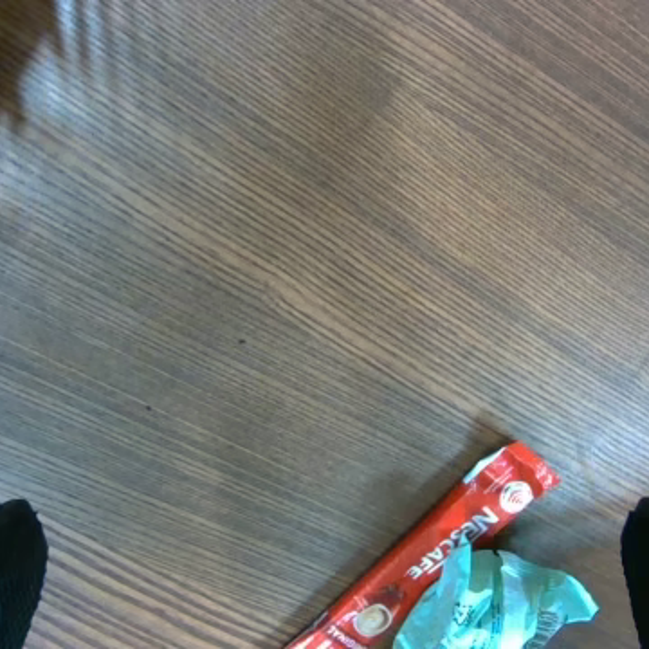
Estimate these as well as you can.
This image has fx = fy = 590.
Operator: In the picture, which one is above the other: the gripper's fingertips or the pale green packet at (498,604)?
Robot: The gripper's fingertips
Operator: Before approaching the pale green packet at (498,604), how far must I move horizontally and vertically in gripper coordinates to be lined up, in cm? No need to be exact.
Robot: 6 centimetres right, 12 centimetres down
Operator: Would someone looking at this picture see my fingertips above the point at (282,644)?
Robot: Yes
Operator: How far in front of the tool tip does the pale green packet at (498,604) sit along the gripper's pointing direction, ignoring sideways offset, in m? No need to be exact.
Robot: Approximately 0.08 metres
